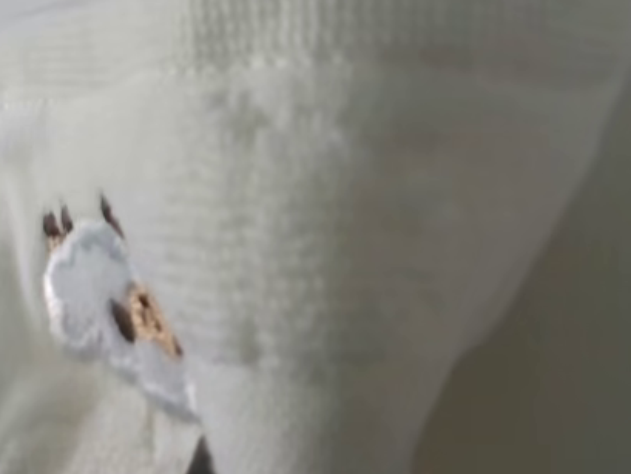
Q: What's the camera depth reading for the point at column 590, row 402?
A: Approx. 170 mm.
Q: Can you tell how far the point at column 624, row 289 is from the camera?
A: Approx. 166 mm.
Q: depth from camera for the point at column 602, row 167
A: Approx. 168 mm.
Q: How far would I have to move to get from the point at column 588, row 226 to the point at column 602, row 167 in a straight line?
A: Approx. 11 mm.
